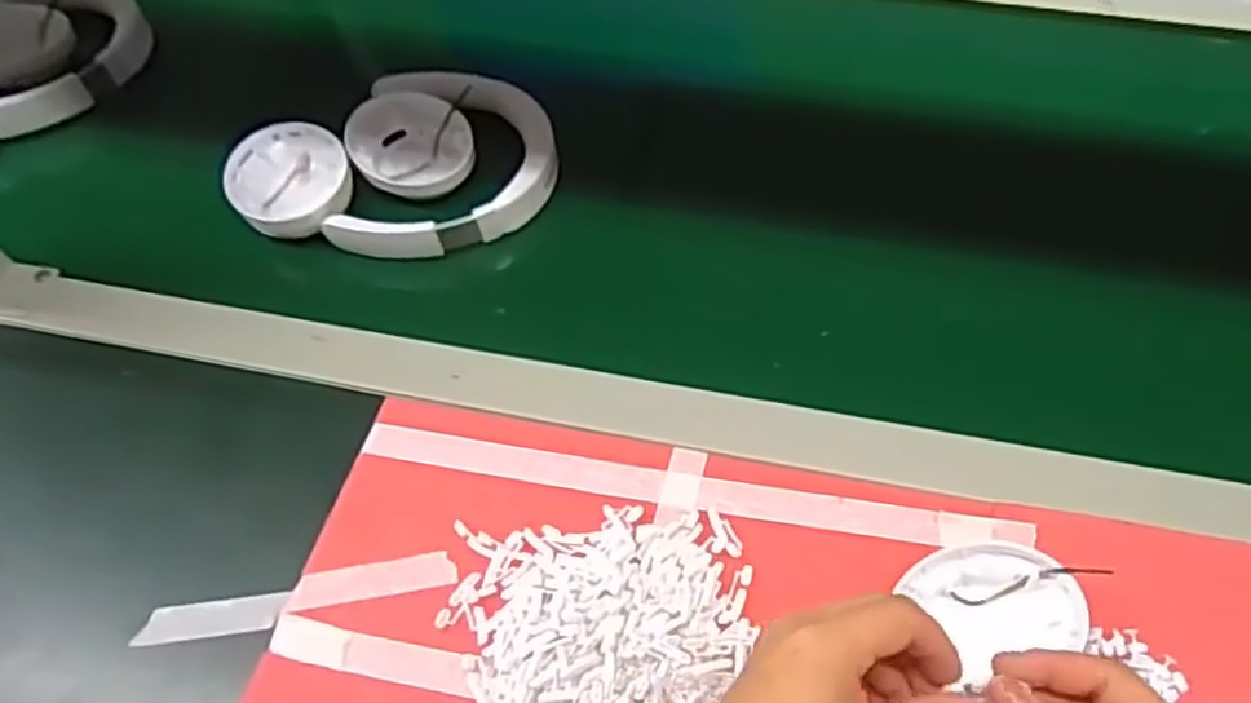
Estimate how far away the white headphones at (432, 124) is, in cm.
62.6
